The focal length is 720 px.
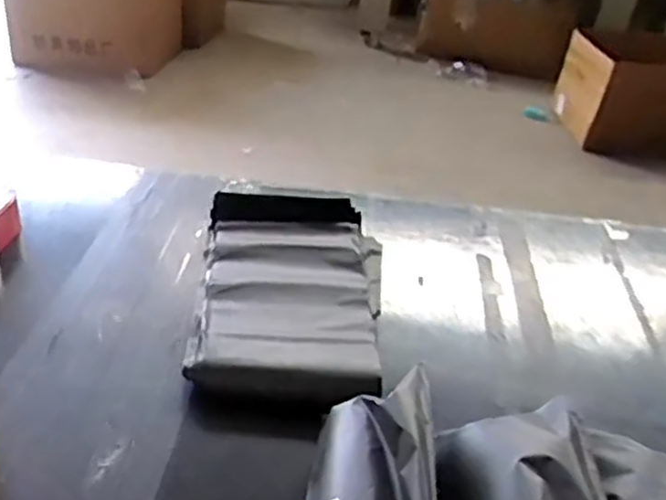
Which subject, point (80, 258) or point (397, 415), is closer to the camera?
point (397, 415)

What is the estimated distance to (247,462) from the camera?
76.5 cm

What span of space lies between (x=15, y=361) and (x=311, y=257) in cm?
44.0

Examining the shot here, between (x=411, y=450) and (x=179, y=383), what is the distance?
1.089 ft

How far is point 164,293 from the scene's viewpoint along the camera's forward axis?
1027mm

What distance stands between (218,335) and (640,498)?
19.11 inches

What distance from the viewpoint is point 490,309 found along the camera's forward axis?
44.48 inches

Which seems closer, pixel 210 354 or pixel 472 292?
pixel 210 354

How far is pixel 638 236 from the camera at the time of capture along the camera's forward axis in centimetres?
137.9

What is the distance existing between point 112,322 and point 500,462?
0.55m

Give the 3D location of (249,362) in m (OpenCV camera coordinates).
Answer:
(-0.100, 0.135, 0.853)

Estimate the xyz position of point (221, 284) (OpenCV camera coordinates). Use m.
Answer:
(-0.156, 0.049, 1.002)

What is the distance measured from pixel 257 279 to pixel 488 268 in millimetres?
389

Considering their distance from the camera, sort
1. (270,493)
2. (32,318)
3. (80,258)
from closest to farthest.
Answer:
(270,493) < (32,318) < (80,258)

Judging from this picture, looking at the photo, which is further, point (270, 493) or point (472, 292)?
point (472, 292)

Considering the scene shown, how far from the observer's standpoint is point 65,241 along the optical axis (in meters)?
1.16

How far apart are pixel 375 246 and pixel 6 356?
1.987 feet

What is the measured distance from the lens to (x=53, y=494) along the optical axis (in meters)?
0.68

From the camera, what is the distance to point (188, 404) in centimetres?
83.5

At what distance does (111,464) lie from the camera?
73.3 cm

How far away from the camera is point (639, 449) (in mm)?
730

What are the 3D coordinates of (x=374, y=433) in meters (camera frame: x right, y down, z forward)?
(0.040, 0.181, 0.706)

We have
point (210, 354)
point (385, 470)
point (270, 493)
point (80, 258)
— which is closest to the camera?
point (385, 470)
